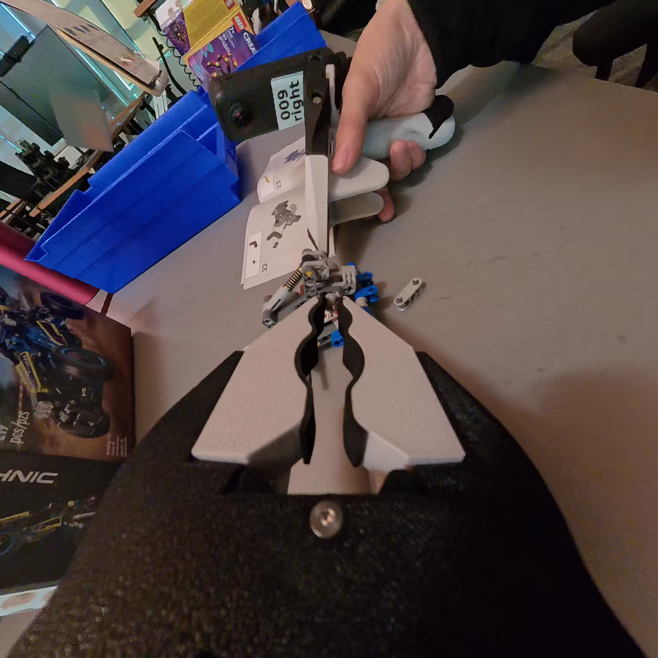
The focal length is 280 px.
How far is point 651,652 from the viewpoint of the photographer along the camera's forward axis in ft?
0.273

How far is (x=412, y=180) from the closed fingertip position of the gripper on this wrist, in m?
0.163

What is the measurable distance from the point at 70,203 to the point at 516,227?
639mm

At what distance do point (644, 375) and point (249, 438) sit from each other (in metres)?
0.157

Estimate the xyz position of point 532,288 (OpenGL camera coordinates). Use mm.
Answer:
(111, 22, -151)

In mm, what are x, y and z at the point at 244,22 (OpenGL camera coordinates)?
(-155, 563, -507)

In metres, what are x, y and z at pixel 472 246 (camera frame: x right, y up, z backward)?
(0.094, 0.054, -0.181)

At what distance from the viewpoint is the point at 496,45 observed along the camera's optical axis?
7.80 inches

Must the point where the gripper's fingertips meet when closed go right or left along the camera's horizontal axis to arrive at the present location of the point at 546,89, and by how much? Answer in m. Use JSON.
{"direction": "right", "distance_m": 0.173}

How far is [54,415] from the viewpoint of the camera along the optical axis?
19.9cm

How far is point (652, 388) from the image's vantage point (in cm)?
11.1

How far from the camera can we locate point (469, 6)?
0.586 ft

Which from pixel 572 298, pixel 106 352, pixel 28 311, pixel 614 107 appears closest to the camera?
pixel 572 298

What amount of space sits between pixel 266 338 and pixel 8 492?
0.610 feet

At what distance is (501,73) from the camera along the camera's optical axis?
0.844ft

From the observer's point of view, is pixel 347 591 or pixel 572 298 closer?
pixel 347 591

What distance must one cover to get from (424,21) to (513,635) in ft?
0.953

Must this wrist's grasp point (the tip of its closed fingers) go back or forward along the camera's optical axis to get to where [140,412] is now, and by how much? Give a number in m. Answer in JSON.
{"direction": "forward", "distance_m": 0.105}

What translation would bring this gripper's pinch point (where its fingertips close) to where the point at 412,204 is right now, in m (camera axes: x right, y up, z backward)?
(0.069, 0.088, -0.075)

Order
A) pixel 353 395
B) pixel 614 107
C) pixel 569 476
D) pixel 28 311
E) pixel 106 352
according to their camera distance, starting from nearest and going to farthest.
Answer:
pixel 353 395
pixel 569 476
pixel 614 107
pixel 28 311
pixel 106 352

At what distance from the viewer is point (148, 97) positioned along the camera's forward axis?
4.013 m

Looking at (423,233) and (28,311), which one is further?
(28,311)

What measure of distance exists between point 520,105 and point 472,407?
279 millimetres

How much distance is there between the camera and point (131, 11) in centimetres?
458.0

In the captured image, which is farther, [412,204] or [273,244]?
[273,244]

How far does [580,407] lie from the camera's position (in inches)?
4.65

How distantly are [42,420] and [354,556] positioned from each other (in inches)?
9.81
